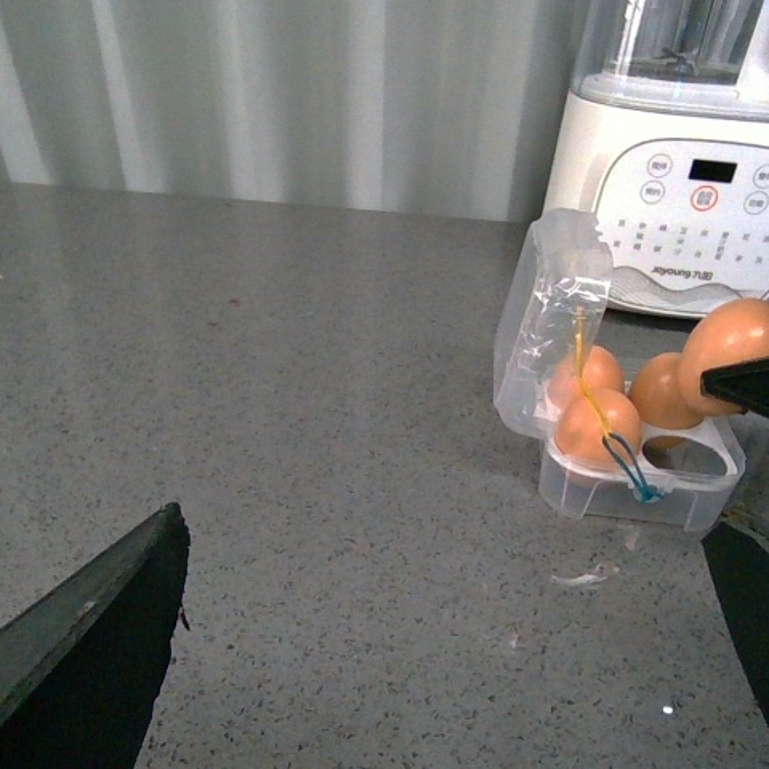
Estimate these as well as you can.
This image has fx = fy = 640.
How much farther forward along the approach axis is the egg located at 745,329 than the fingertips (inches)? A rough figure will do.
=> 7 inches
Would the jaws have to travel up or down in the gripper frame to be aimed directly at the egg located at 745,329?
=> down
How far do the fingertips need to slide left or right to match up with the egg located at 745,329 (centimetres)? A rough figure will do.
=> 15 centimetres to the right
